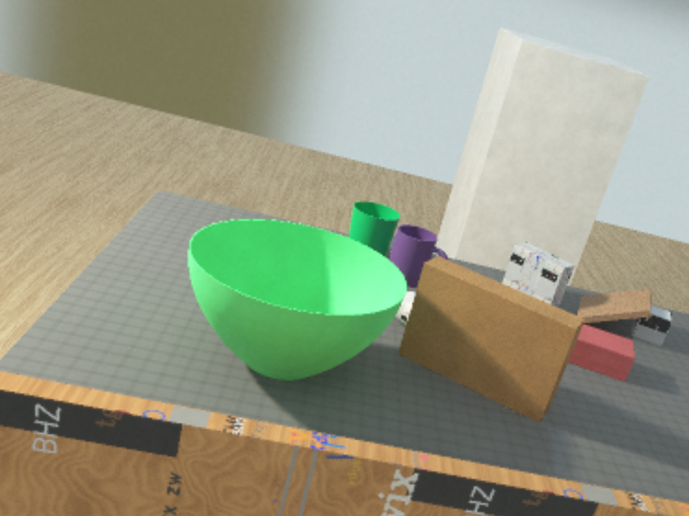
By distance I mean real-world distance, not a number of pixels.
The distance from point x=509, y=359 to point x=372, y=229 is 41.2cm.
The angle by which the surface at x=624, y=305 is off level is 27°.
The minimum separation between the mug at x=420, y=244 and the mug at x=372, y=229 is 1.7cm.
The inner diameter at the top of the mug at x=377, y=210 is 8.0cm.
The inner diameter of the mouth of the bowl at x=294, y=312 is 25.2cm.
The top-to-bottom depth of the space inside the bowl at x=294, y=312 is 13.3cm.
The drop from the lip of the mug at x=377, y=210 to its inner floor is 8.2cm.
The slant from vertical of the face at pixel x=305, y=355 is 30°.
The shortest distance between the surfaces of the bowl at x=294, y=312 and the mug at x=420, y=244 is 23.7cm.
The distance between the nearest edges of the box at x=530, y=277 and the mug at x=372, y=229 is 21.6cm.
